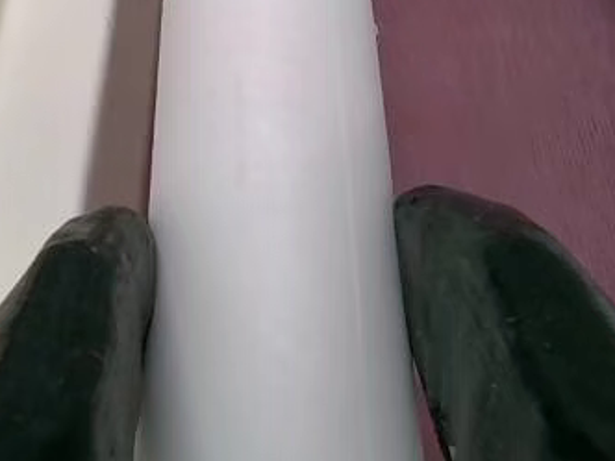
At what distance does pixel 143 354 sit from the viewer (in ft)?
0.302

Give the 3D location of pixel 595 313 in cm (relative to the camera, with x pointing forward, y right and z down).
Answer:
(6.9, 2.4, 0.7)

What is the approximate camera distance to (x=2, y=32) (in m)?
0.183

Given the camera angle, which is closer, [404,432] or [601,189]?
[404,432]

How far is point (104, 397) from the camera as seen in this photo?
65mm

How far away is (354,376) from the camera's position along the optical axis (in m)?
0.089

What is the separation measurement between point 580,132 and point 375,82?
0.158 feet

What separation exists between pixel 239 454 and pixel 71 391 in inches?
1.04

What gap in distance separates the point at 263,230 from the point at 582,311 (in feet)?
0.127

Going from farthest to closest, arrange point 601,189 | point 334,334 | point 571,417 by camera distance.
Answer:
point 601,189 > point 334,334 > point 571,417

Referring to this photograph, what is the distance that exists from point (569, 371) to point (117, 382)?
39 millimetres

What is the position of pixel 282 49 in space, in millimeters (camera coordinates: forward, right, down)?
(108, -4, -27)

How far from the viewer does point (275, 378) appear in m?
0.087

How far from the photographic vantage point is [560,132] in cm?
14.5

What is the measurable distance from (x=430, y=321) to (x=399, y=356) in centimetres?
1.0

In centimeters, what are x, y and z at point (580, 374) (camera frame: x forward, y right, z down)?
(6.6, 2.2, 1.1)

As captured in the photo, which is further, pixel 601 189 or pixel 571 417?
pixel 601 189

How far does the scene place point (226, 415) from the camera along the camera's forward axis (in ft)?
0.279

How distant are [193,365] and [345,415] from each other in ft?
0.059

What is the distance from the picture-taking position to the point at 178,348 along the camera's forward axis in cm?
9.0

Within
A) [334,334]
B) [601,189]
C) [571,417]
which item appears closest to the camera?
[571,417]

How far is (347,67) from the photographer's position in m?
0.111

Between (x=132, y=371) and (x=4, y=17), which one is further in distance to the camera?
(x=4, y=17)
